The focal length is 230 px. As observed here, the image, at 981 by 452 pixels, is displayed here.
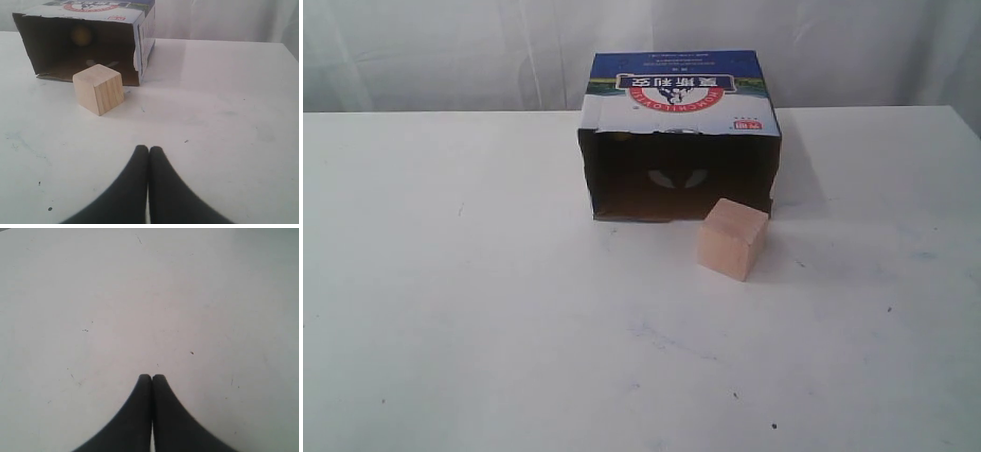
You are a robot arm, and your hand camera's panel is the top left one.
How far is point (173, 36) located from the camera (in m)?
0.764

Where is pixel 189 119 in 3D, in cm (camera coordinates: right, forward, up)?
(6.8, 38.6, -2.9)

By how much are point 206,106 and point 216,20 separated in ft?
1.341

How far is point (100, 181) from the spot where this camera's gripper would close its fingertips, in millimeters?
196

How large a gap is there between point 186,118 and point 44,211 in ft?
0.793

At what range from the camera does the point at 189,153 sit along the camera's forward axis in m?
0.327

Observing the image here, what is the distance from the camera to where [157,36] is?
0.772 meters

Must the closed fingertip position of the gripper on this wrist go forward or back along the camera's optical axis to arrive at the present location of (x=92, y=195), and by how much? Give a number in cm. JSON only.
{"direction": "forward", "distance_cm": 15.8}

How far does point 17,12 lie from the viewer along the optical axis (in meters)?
0.441

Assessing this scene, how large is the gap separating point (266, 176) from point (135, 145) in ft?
0.582

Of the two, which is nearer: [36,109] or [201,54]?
[36,109]

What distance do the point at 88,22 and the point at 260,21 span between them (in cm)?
53.1

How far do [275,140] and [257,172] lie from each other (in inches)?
2.88

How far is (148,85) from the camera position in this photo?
480 mm

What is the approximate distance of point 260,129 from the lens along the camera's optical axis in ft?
1.189

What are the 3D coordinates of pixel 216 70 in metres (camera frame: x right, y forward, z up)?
(0.154, 0.526, 0.074)

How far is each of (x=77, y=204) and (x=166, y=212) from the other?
23.9cm

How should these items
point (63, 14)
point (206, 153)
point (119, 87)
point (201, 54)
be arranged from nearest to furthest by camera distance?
point (206, 153)
point (119, 87)
point (63, 14)
point (201, 54)

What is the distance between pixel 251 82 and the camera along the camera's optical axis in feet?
1.578

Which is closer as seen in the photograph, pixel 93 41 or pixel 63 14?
pixel 63 14

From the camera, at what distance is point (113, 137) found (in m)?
0.357

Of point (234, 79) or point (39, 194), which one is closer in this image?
point (39, 194)

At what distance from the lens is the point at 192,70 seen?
20.83 inches

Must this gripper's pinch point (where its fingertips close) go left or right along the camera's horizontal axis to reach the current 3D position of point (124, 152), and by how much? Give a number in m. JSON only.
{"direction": "left", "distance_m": 0.035}

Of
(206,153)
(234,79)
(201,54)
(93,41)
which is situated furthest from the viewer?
(93,41)

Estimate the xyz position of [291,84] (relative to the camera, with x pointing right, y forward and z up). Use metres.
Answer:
(0.288, 0.471, 0.037)

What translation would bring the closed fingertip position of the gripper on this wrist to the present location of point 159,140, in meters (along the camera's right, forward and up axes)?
(0.017, 0.228, -0.025)
